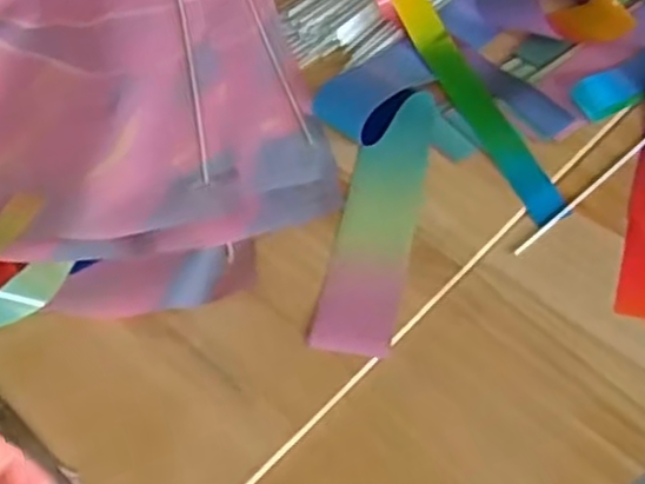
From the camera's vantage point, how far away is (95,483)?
0.375 m

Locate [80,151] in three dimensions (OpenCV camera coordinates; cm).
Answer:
(-13.6, -5.1, 47.5)

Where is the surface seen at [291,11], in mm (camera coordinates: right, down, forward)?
(-20, -149, 542)

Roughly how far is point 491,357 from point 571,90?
170mm

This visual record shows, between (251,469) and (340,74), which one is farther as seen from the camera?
(340,74)

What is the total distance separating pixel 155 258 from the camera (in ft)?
1.435

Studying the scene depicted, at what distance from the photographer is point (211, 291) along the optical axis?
1.413 feet

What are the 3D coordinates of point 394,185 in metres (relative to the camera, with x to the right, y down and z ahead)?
(0.039, -0.031, 0.455)

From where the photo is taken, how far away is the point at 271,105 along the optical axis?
0.494m

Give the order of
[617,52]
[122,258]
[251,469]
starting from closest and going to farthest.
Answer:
[251,469]
[122,258]
[617,52]

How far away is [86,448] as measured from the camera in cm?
38.6

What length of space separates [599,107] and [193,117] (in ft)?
0.753

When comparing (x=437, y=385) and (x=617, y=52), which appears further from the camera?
(x=617, y=52)

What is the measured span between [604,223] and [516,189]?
0.049 metres

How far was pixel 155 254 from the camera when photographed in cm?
43.8

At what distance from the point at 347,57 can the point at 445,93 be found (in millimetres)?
67

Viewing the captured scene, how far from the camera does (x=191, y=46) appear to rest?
1.678 ft

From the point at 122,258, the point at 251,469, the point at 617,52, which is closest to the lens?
the point at 251,469

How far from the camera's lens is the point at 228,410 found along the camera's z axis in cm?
39.1

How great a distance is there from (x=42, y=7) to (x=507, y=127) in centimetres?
31.5

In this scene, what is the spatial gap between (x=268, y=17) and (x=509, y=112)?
0.550 ft

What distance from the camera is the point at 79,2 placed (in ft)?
1.798

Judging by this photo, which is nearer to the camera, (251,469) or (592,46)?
(251,469)
